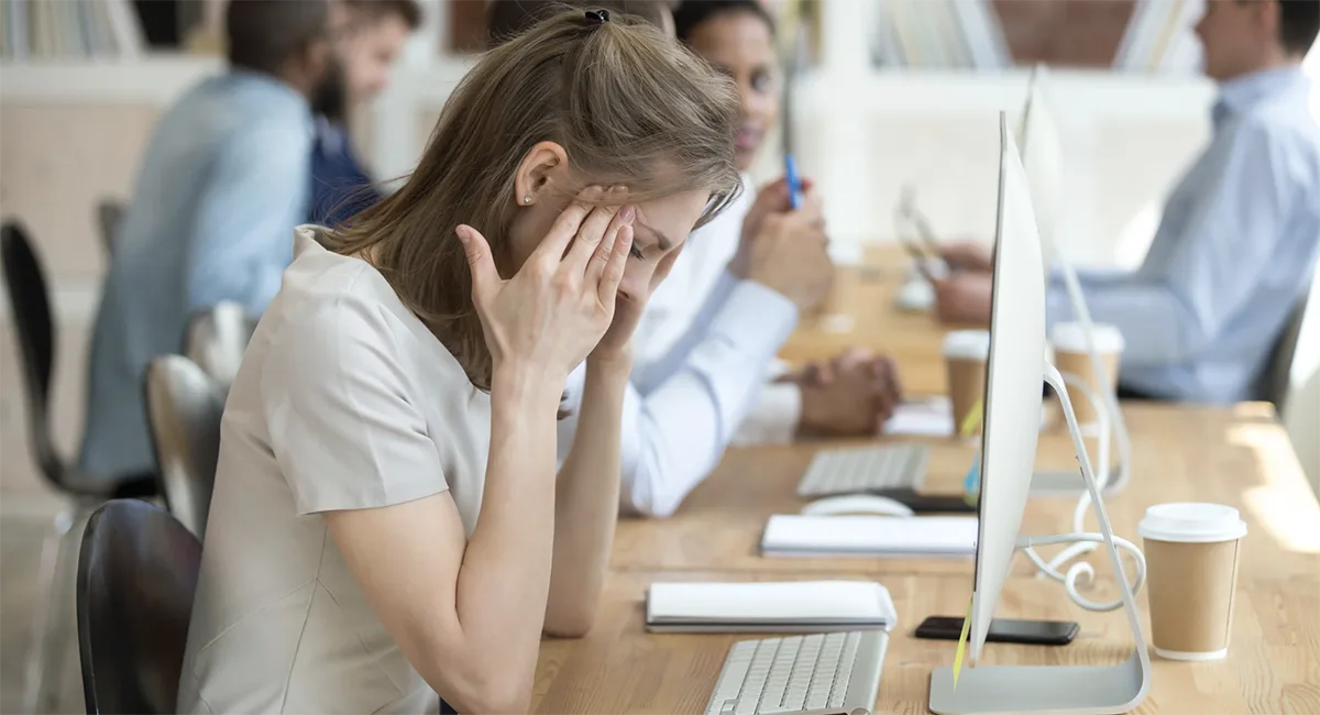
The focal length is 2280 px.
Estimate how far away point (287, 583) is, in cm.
162.3
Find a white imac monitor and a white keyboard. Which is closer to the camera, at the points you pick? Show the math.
White imac monitor: at (1009, 386), depth ≈ 140.9 cm
White keyboard: at (865, 470), depth ≈ 226.2 cm
Compare the depths: 140.9 < 226.2
Closer to the camera: white imac monitor
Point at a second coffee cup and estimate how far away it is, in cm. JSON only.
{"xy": [1192, 576], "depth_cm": 165.6}
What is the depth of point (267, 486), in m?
1.613
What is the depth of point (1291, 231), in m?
3.051
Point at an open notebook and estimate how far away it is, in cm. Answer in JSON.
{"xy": [768, 607], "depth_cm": 176.9}
